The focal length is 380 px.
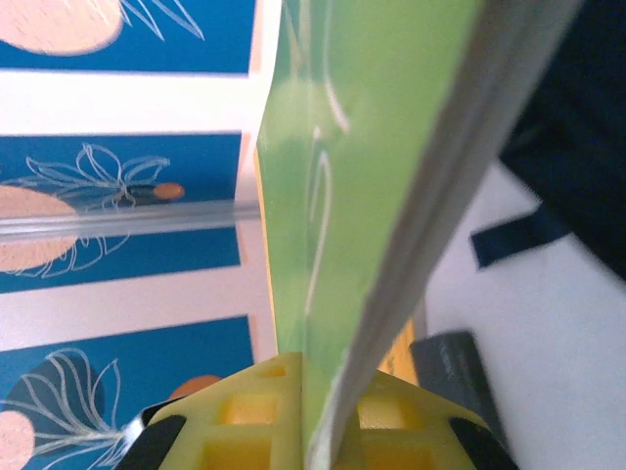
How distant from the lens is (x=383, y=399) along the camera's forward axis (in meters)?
0.071

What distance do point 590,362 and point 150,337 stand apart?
2.359 ft

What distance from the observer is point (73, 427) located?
0.661 metres

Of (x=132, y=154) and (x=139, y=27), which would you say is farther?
(x=132, y=154)

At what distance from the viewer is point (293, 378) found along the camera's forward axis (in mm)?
77

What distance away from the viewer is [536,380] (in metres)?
0.262

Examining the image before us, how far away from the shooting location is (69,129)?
21.86 inches

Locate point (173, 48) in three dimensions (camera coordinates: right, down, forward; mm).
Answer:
(-166, -226, 464)

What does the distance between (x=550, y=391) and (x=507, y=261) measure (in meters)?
0.089

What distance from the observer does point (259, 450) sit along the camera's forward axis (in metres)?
0.059

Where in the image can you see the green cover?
[362, 166]

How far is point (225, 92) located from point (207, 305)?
1.441ft

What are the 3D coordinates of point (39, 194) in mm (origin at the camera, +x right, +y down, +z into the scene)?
(-490, -71, 688)

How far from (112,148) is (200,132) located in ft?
0.463

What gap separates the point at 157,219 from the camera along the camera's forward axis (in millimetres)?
823

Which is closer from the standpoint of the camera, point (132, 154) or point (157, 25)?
point (157, 25)

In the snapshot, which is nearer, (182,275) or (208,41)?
(208,41)

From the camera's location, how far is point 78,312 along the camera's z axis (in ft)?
2.403
